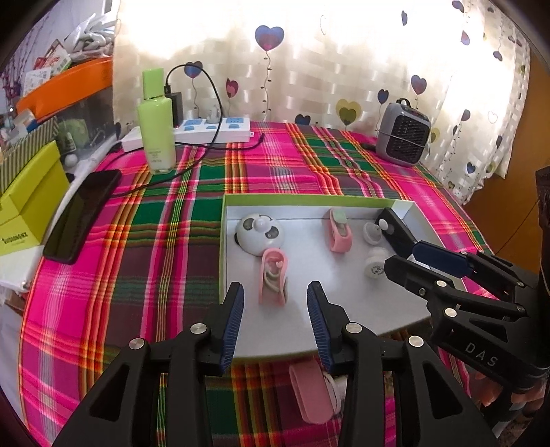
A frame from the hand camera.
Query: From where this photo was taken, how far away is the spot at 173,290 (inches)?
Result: I'd say 6.3 in.
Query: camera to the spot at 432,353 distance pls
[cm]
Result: 5.3 cm.
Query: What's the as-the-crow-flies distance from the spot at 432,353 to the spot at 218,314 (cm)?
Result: The distance is about 9.1 cm.
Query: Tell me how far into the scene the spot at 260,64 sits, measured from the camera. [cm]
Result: 35.1 cm.
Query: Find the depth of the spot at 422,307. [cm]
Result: Maybe 17.2 cm.
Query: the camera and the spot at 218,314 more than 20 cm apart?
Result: No
